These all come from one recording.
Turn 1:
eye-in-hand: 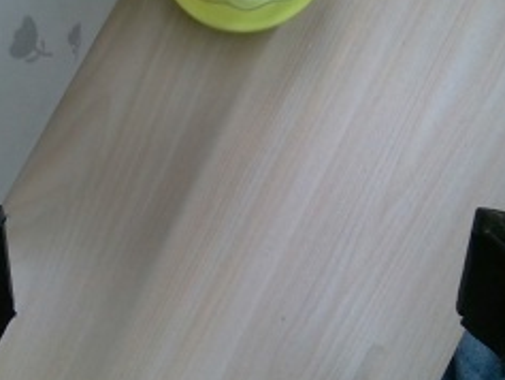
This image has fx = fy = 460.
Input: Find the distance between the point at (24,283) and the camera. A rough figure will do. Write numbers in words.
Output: two hundred forty-nine millimetres
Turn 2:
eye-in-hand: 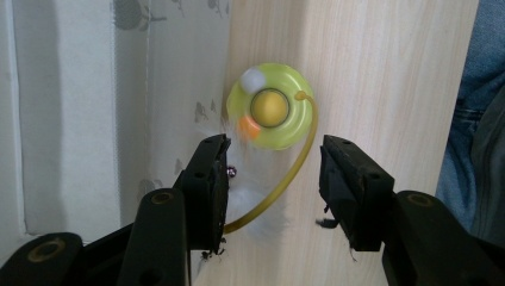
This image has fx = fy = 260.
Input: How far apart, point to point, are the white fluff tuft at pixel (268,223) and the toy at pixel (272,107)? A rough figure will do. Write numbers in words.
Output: one hundred fifty-eight millimetres
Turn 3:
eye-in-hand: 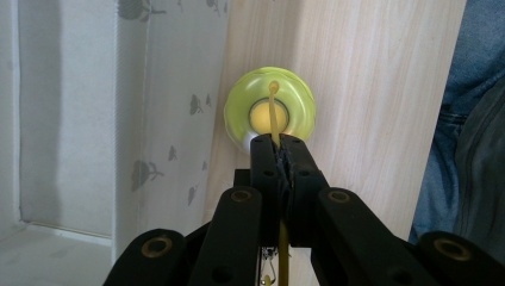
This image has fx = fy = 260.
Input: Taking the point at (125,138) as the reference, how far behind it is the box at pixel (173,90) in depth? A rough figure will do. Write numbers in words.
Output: forty-four millimetres
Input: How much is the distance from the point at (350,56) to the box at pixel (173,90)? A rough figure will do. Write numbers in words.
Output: two hundred twelve millimetres
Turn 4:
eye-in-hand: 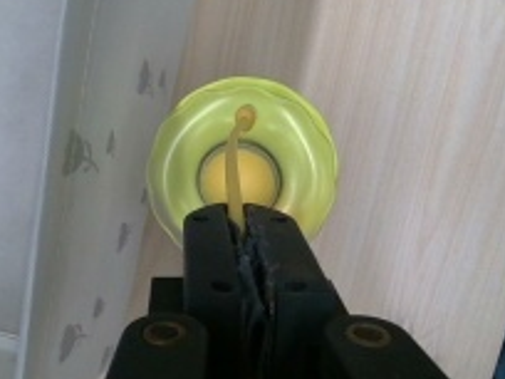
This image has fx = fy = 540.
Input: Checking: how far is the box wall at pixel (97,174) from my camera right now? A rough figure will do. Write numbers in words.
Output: two hundred forty millimetres
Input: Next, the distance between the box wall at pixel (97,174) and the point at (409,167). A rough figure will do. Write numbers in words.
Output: two hundred twenty-three millimetres
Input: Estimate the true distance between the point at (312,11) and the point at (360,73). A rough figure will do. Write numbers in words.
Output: fifty-two millimetres
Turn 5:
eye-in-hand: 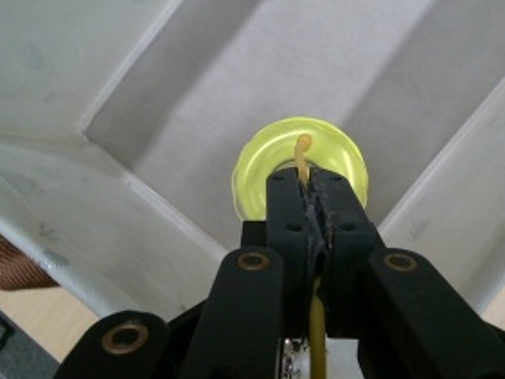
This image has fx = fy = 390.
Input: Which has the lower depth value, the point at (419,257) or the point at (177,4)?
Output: the point at (419,257)
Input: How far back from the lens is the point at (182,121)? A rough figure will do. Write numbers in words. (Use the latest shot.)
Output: three hundred fifty-two millimetres
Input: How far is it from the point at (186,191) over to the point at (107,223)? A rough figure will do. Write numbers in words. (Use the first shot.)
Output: forty-nine millimetres
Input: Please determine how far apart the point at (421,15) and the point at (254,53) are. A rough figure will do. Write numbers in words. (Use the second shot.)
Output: one hundred eighty millimetres
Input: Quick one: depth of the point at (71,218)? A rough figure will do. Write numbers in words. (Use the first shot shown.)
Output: two hundred fifty-five millimetres
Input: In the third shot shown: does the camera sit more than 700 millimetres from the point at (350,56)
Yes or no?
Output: no
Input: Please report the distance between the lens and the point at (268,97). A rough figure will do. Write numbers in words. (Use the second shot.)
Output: two hundred forty-five millimetres
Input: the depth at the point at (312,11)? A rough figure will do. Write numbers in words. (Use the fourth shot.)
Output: three hundred seventy-three millimetres
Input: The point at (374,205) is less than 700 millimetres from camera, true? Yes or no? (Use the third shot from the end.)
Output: yes
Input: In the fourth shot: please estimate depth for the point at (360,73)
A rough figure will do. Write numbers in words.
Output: three hundred seventy-five millimetres
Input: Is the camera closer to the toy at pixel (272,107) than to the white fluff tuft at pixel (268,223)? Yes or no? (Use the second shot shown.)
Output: yes
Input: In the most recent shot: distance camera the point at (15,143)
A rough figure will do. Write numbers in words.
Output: two hundred sixty-one millimetres
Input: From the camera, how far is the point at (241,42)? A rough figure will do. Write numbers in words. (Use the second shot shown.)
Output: two hundred ninety-four millimetres
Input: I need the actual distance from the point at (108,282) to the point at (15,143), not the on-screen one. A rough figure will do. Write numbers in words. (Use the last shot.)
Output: one hundred forty-six millimetres
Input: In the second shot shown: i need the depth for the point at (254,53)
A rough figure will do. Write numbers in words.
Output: two hundred ninety-four millimetres
